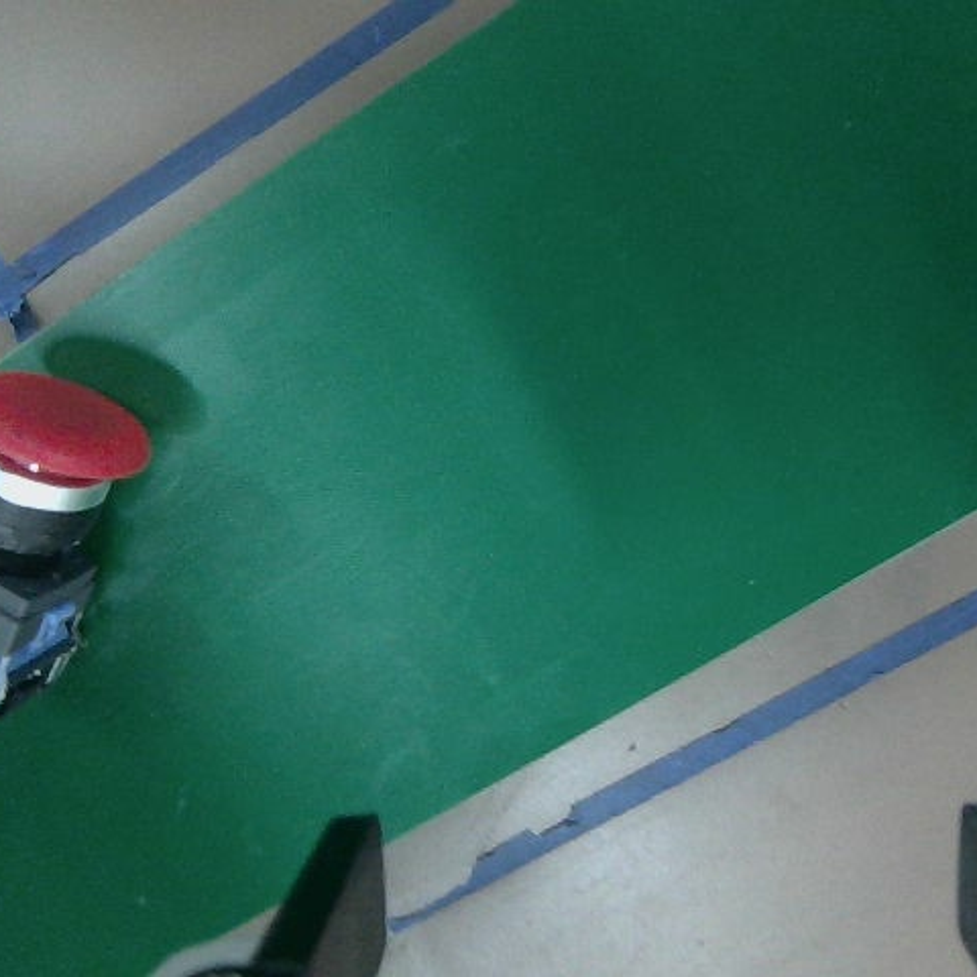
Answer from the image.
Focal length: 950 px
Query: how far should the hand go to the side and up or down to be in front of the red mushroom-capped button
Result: Left: 5.4 inches and up: 2.6 inches.
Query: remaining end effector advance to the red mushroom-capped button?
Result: About 2.4 inches.
